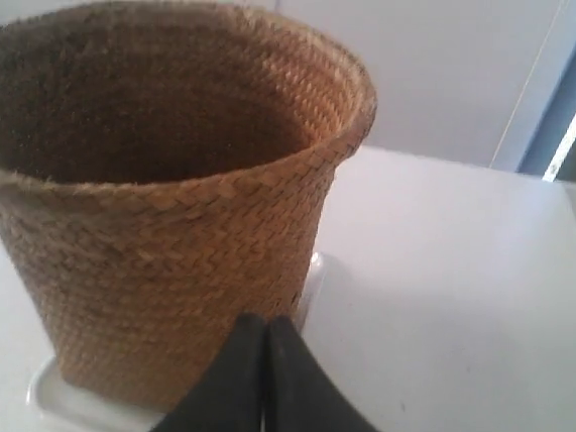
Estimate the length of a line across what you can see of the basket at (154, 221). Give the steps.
Real span ~ 25.2 cm
Edge pixels: (11, 258), (357, 58)
Span in the image = sqrt((357 - 11)**2 + (258 - 58)**2) = 400 px
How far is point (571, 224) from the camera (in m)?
0.604
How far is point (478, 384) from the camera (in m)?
0.423
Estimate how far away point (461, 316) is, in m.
0.483
